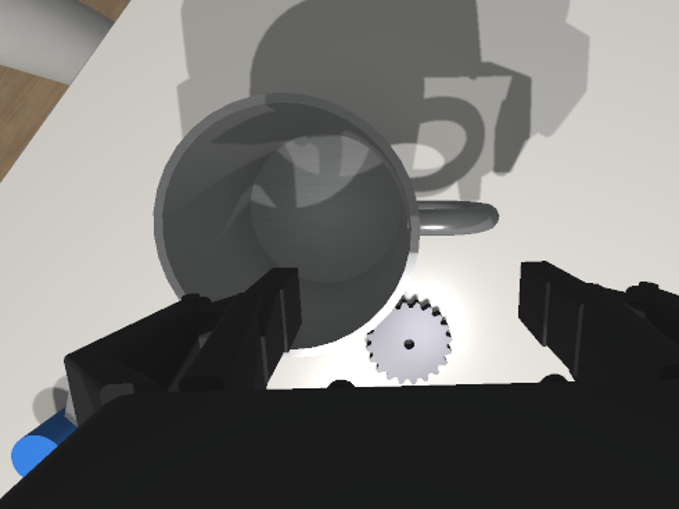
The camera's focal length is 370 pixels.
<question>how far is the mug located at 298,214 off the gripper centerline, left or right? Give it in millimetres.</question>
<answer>My estimate is 56 mm to the left.</answer>
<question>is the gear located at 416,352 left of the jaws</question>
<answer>no</answer>
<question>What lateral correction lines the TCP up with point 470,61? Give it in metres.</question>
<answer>About 0.038 m to the right, I think.</answer>
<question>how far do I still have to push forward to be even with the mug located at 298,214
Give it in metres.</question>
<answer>I'd say 0.074 m.</answer>
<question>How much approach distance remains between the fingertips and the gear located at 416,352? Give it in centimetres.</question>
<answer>About 6.5 cm, forward only.</answer>
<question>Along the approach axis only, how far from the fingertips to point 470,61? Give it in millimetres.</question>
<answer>83 mm ahead.</answer>
